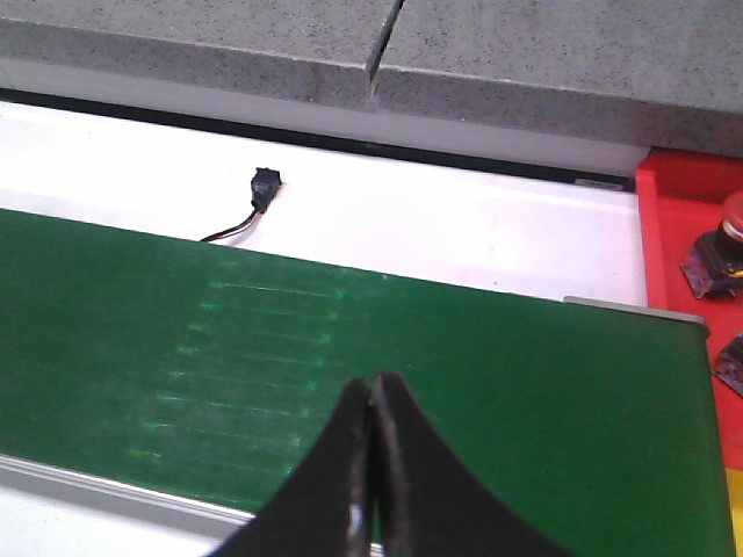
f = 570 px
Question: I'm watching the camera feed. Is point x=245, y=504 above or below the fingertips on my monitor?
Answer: below

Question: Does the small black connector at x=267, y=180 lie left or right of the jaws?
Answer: left

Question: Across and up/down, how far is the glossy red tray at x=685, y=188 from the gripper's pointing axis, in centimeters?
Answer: 24.5 cm right, 3.2 cm down

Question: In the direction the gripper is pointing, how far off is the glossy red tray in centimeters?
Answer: 35.1 cm

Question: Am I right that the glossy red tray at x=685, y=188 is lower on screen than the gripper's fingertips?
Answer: no

